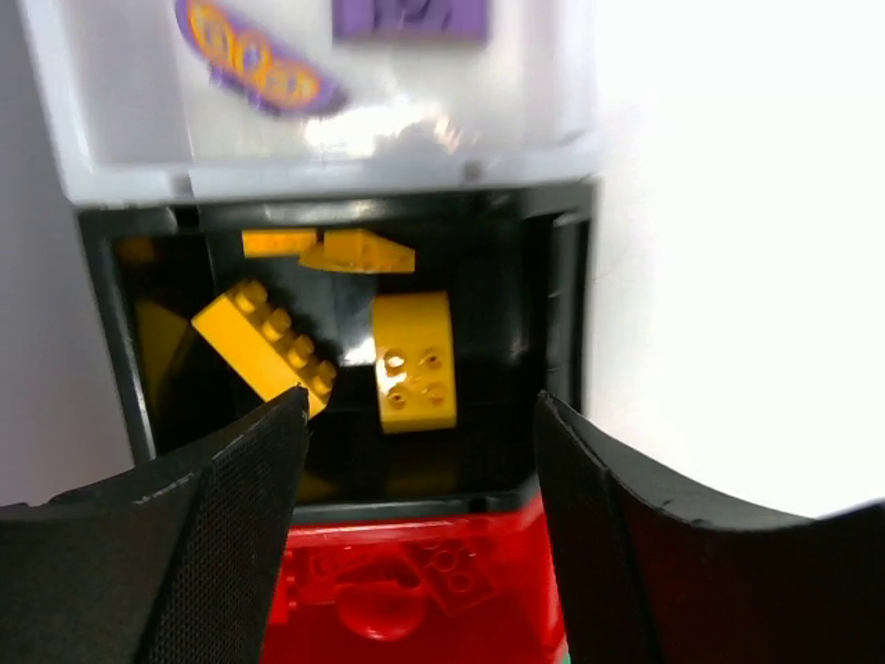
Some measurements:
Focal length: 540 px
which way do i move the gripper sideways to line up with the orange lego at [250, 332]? Left
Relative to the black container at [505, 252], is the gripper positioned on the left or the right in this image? Left
